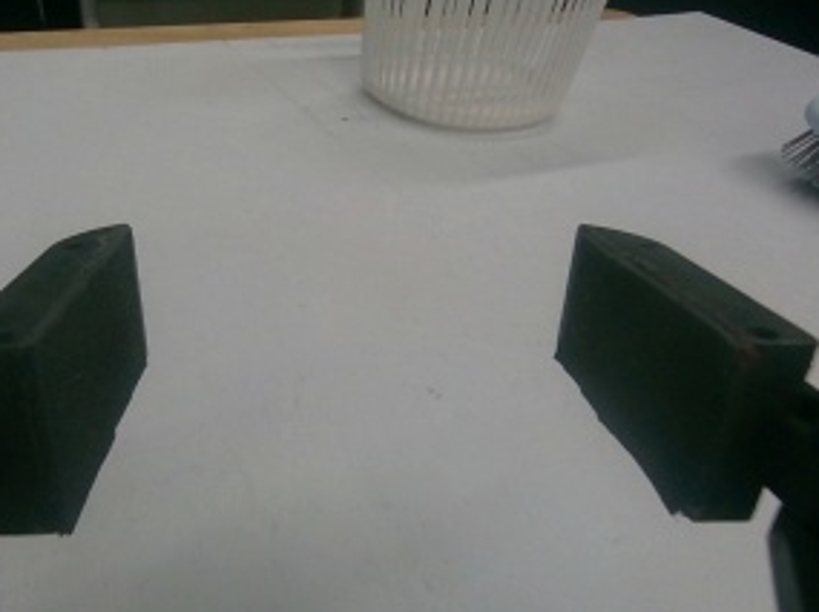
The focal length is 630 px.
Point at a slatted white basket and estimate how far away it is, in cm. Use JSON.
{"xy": [475, 27], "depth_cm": 30.7}
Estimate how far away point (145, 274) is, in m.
0.221
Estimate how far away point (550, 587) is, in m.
0.147
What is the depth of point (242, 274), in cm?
22.7
